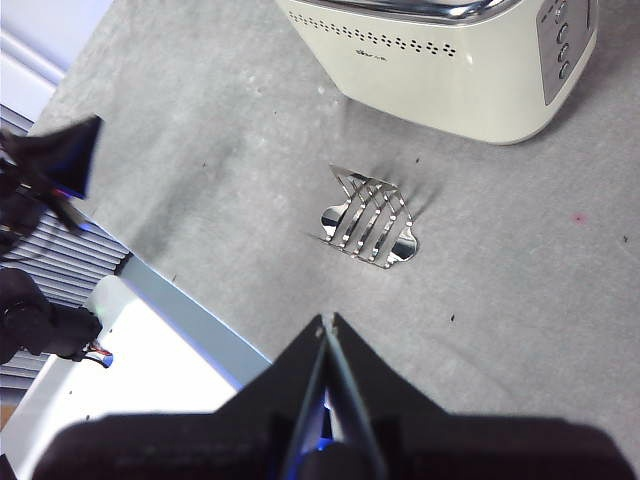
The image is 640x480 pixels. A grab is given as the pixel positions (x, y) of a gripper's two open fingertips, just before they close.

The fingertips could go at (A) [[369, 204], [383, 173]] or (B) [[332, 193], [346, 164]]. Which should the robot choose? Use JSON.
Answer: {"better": "A", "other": "off_balance"}

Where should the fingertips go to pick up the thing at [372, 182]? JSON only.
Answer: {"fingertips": [[361, 195], [375, 170]]}

